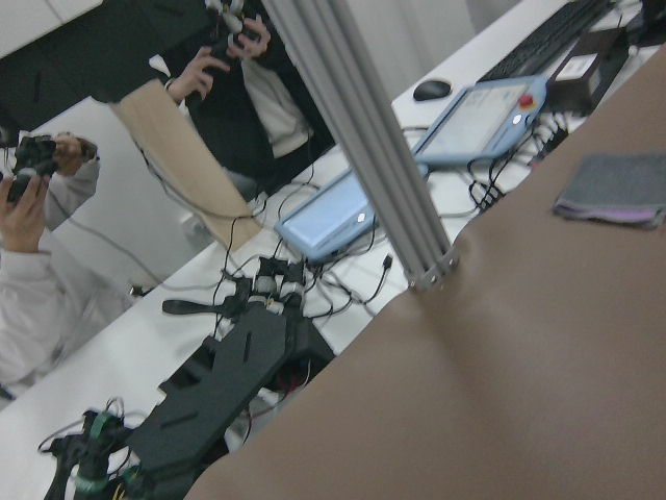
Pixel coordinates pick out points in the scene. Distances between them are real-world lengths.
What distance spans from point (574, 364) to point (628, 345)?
4.6 cm

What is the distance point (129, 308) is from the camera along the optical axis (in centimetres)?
111.3

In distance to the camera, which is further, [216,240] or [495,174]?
[216,240]

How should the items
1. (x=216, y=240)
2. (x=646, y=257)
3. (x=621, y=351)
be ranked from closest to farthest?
(x=621, y=351)
(x=646, y=257)
(x=216, y=240)

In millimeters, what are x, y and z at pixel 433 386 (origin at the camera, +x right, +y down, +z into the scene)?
(97, 130, 470)

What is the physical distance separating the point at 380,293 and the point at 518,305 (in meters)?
0.305

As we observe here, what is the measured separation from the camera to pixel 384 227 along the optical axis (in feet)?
1.583

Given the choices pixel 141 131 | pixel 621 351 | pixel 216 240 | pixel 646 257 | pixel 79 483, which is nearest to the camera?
pixel 621 351

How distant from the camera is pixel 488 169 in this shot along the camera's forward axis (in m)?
0.892

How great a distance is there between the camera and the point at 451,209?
2.793 feet

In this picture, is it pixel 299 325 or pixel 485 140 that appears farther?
pixel 485 140

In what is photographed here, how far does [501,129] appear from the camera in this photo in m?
0.912

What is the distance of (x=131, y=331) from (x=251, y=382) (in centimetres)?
56.0

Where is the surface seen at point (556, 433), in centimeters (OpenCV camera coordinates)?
(17.7, 14.4, 38.4)

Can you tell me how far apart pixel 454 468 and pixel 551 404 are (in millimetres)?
96

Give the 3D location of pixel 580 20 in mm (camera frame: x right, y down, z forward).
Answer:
(564, -532, 1102)

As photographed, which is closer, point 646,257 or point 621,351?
point 621,351

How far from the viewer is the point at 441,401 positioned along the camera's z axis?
45.4 centimetres

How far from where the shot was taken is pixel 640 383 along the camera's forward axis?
384mm

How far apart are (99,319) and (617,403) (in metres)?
1.052

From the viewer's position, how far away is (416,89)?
127.7 cm

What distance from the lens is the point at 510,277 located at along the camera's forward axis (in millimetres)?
524

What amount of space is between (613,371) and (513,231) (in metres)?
0.213
